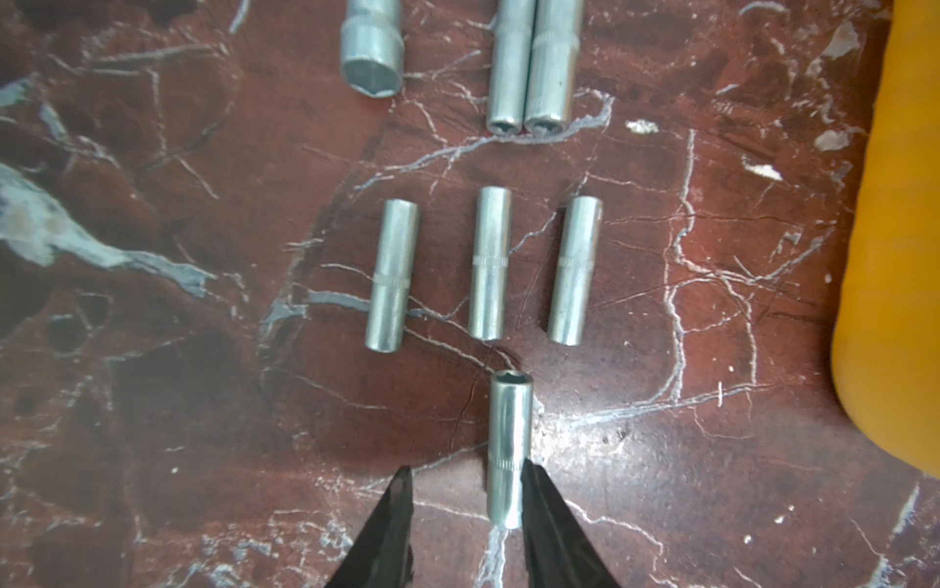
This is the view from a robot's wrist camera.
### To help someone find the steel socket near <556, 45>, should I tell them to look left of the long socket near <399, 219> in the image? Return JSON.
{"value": "no"}

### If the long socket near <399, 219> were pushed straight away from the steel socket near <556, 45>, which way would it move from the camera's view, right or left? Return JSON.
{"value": "left"}

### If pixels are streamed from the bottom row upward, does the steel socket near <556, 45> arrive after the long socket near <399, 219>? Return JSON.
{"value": "yes"}

